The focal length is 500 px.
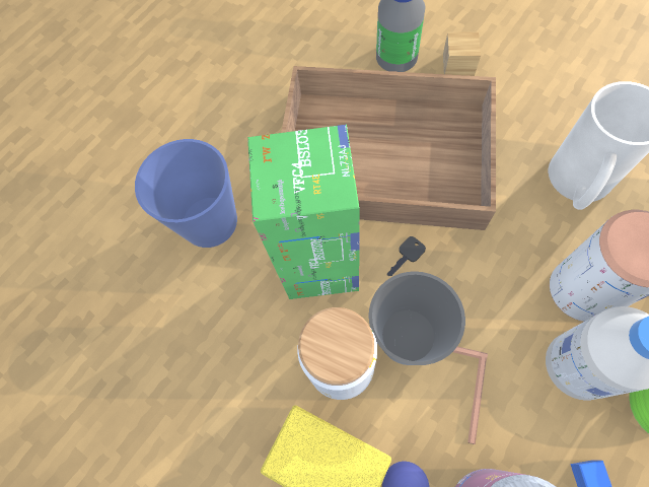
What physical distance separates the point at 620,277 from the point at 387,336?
0.208 m

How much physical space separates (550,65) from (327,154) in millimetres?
405

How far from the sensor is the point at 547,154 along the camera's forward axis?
0.562m

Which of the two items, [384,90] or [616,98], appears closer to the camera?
[616,98]

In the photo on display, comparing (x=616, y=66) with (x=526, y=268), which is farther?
(x=616, y=66)

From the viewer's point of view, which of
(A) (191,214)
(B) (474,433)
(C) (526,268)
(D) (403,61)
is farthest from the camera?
(D) (403,61)

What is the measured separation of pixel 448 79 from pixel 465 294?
24.0cm

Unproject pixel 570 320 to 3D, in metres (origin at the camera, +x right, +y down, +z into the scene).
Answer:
(0.242, 0.075, 0.492)

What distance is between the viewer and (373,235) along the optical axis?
0.539 meters

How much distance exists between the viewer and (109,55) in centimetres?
65.9

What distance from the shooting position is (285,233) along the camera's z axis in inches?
14.26

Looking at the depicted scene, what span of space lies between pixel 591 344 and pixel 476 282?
0.140 metres

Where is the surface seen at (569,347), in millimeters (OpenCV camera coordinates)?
(209, 89, 425)

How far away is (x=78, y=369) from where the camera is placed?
0.504 meters

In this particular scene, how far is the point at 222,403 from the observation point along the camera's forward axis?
1.584 feet

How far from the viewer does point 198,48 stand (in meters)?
0.654

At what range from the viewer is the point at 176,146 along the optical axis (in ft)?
1.603
